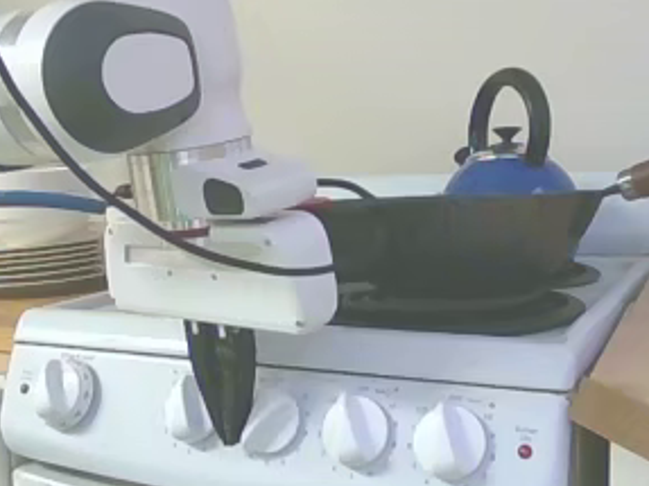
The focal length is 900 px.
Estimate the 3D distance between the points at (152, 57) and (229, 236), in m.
0.125
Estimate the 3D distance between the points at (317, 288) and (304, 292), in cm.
1.3
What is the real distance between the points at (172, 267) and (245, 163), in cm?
9.9
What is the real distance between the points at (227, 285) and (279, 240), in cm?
6.7
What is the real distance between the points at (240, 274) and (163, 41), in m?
0.159
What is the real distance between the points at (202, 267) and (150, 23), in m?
0.176
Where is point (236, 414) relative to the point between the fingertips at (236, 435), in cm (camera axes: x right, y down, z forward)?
0.1, -1.8, -1.8
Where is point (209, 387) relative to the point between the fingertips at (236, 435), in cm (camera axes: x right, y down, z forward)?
-1.9, -3.7, -1.1
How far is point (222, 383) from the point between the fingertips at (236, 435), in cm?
4.8
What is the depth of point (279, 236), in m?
0.551
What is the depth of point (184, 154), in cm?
57.2
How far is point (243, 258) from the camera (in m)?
0.586
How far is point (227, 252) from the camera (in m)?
0.594
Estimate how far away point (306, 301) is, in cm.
56.0
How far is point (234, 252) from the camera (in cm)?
59.0
